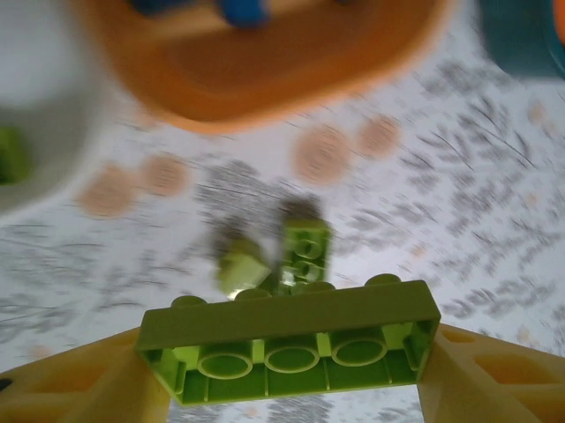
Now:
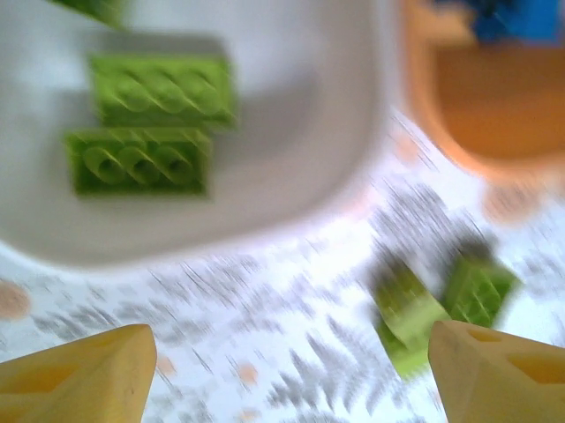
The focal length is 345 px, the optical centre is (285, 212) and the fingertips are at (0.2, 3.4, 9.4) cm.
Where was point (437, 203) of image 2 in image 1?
[252, 174]
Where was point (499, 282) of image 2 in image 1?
[317, 236]
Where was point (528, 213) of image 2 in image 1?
[338, 170]
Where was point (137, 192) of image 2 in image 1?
out of view
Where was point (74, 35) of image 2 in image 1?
out of view
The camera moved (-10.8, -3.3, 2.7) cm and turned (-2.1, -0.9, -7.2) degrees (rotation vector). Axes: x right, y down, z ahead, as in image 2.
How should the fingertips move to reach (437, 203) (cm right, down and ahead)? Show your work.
Same point in image 1: (252, 174)
Lens distortion: small
Corrected for the turn = (252, 174) rotated by (2.1, 0.9, 7.2) degrees = (263, 158)
Parallax in x = 263 - 437 = -174 px
Pixels from centre = 263 - 285 = -22 px
Depth = (focal length × move right - pixels from centre × move ahead) / parallax = (345 × (-10.8) - (-22) × 2.7) / (-174) = (-3726 - (-59.4)) / (-174) = -3666.6 / (-174) = 21.1 cm
Right of the camera = (x - centre x) × depth / focal length = (437 - 285) × 21.1 / 345 = 9.3 cm
Down from the camera = (y - centre y) × depth / focal length = (203 - 212) × 21.1 / 345 = -0.6 cm
From the fingertips = (right, down, depth) - fingertips = (9.3, -0.6, 21.1) - (0.2, 3.4, 9.4) = (9.1, -4.0, 11.7) cm
Would the fingertips close on that exact spot? no
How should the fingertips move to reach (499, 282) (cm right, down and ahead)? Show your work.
Same point in image 1: (317, 236)
Lens distortion: small
Corrected for the turn = (317, 236) rotated by (2.1, 0.9, 7.2) degrees = (320, 228)
Parallax in x = 320 - 499 = -179 px
Pixels from centre = 320 - 285 = 35 px
Depth = (focal length × move right - pixels from centre × move ahead) / parallax = (345 × (-10.8) - 35 × 2.7) / (-179) = (-3726 - 94.5) / (-179) = -3820.5 / (-179) = 21.3 cm
Right of the camera ≈ 13.4 cm
Down from the camera ≈ 4.4 cm
From the fingertips = (right, down, depth) - fingertips = (13.4, 4.4, 21.3) - (0.2, 3.4, 9.4) = (13.2, 1.0, 11.9) cm
Would the fingertips close on that exact spot? no
